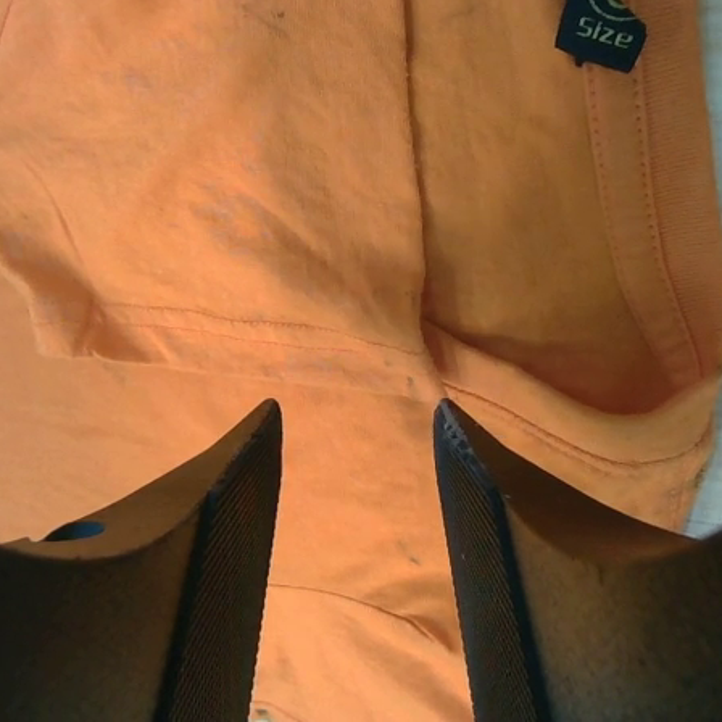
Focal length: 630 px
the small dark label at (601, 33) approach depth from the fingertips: 0.036 metres.
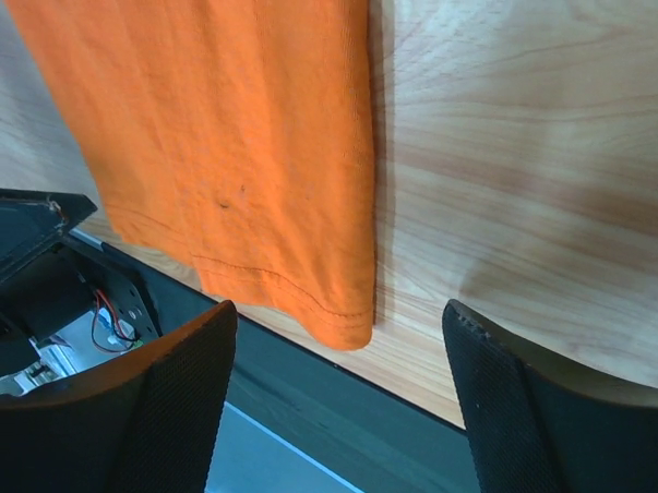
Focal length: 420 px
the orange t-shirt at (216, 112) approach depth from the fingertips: 0.065 metres.
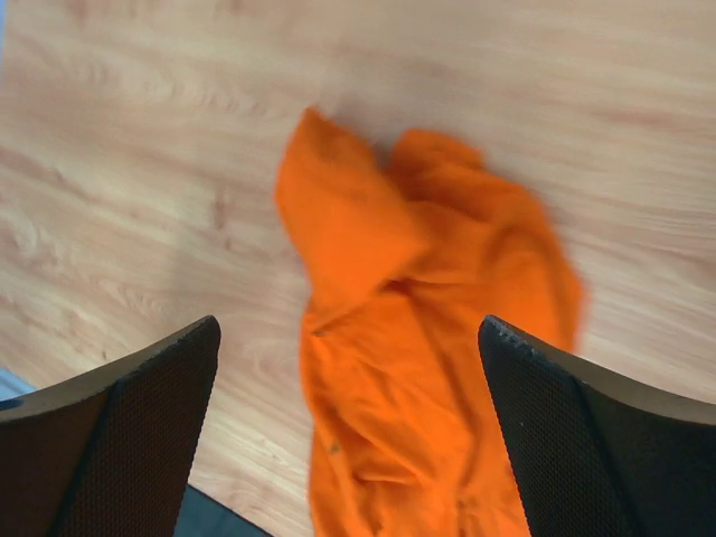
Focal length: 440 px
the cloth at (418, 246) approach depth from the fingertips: 0.094 metres.
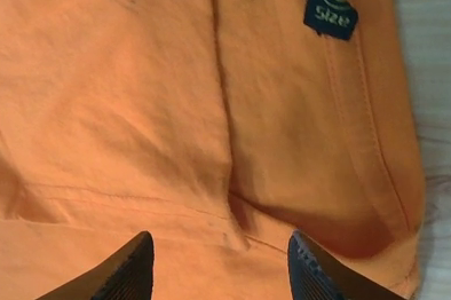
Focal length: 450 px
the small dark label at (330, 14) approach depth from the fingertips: 0.040 metres.
